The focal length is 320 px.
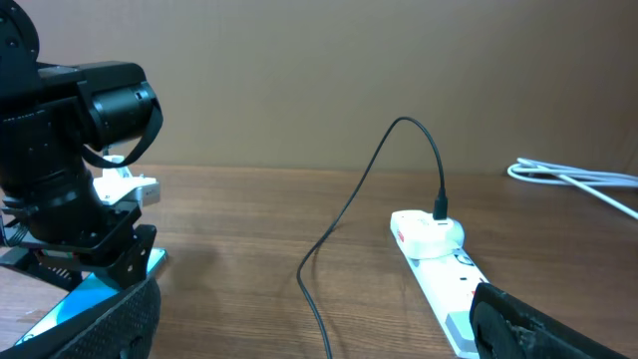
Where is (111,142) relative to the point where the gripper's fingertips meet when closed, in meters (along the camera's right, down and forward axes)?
(-0.168, -0.065, 0.169)

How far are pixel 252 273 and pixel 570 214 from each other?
1.574 ft

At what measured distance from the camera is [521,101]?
0.562m

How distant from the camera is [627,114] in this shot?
0.551 m

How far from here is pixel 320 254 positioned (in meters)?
0.405

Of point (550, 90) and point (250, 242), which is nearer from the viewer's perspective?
point (250, 242)

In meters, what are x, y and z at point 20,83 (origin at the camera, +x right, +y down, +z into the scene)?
(-0.190, -0.061, 0.206)

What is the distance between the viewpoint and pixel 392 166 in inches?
25.25

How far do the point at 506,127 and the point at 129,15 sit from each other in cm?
69.8

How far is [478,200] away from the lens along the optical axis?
52.8cm

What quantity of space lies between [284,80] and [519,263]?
45.7cm

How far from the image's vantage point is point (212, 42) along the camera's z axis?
0.564 m

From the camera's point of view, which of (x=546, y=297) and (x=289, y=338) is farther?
(x=546, y=297)

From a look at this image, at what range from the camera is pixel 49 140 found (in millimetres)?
231

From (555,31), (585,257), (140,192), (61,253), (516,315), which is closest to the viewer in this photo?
(516,315)

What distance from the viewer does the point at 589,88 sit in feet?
1.773

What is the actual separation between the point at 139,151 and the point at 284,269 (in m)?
0.201

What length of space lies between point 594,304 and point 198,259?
0.437 metres

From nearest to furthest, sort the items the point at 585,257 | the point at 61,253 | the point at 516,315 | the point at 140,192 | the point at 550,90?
1. the point at 516,315
2. the point at 61,253
3. the point at 140,192
4. the point at 585,257
5. the point at 550,90

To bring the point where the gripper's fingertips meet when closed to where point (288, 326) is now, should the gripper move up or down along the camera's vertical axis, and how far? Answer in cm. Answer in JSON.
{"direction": "down", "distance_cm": 10.7}

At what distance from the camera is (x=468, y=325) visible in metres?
0.279

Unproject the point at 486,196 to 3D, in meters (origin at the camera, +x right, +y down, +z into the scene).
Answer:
(0.286, 0.031, 0.538)

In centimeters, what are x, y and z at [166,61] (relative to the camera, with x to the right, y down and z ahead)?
(-27.1, -21.4, 58.6)

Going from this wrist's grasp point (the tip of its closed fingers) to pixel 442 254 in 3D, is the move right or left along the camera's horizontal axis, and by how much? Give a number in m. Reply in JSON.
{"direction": "right", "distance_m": 0.138}

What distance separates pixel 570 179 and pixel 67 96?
27.76 inches

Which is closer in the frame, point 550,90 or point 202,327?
point 202,327

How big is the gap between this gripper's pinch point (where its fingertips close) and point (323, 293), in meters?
0.267
